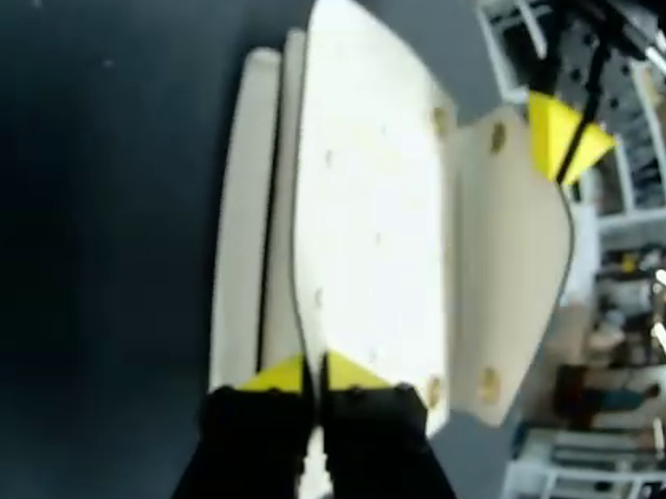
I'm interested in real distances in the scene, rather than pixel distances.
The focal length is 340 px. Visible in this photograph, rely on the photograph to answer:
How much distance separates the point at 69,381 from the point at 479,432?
0.38m

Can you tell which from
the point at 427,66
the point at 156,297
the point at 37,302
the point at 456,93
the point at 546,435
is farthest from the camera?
the point at 546,435

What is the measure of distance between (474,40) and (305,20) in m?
0.37

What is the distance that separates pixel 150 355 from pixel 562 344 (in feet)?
13.44

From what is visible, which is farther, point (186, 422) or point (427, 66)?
point (427, 66)

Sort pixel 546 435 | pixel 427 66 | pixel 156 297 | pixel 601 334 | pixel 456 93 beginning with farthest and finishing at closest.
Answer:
pixel 601 334
pixel 546 435
pixel 456 93
pixel 427 66
pixel 156 297

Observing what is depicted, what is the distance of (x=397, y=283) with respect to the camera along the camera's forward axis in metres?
0.17

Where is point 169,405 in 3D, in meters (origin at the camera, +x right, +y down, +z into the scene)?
(-0.067, 0.066, 0.121)

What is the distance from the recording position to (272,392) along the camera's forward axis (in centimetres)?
8.7

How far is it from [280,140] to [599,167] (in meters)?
3.05

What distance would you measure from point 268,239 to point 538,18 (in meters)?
4.21

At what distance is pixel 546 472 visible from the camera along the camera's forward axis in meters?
2.08

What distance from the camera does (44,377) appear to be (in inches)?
3.40

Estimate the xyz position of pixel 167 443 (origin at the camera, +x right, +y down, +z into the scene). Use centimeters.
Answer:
(-6.9, 8.5, 11.7)

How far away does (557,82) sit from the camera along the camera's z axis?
123 millimetres

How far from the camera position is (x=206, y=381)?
0.436 ft

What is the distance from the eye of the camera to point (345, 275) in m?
0.15

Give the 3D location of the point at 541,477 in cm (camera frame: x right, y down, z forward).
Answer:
(192.7, 211.9, 217.8)

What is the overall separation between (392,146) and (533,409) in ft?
12.93

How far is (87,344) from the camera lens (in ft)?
0.33

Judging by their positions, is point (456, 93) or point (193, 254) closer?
point (193, 254)

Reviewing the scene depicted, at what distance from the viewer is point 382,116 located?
0.558ft

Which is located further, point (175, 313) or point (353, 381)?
point (175, 313)
